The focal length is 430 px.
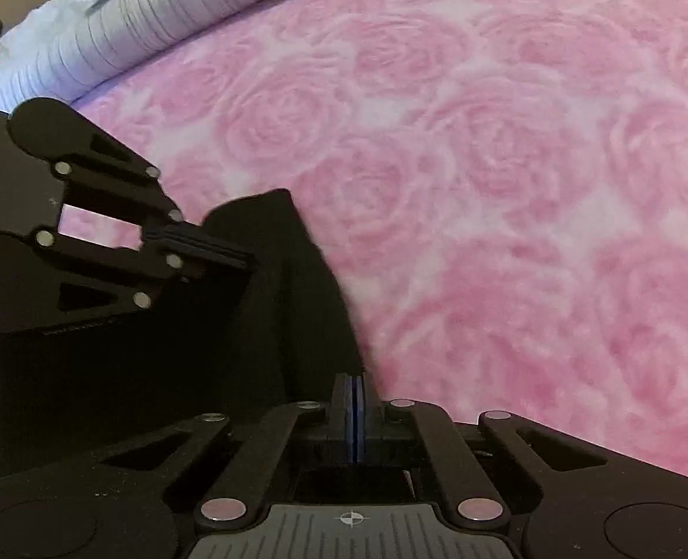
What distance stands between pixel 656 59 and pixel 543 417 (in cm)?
28.1

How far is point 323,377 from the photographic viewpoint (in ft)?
0.62

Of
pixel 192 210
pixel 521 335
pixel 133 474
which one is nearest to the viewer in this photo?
pixel 133 474

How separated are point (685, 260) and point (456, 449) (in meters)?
0.18

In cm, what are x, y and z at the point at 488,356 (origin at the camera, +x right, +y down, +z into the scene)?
(6.3, 3.4, 17.9)

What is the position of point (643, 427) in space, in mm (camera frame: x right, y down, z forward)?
(124, 61, 140)

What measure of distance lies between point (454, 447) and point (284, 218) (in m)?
0.19

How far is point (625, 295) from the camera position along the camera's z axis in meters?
0.17

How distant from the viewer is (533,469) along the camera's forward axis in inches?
2.53

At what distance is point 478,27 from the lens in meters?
0.30

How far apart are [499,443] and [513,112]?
230mm

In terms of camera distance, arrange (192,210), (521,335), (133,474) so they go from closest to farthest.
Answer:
(133,474)
(521,335)
(192,210)

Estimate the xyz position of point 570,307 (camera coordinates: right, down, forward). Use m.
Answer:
(0.103, 0.013, 0.177)

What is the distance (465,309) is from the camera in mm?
193

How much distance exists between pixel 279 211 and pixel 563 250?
0.514 feet

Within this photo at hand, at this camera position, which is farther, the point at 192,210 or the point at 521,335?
the point at 192,210

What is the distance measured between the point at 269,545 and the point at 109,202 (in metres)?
0.18

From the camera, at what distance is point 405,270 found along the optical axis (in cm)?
21.4

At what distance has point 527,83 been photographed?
0.830 ft

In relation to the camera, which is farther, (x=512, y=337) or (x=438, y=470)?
(x=512, y=337)

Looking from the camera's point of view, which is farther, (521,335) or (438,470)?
(521,335)

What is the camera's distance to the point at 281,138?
29.2 centimetres

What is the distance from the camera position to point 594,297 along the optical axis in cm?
17.6
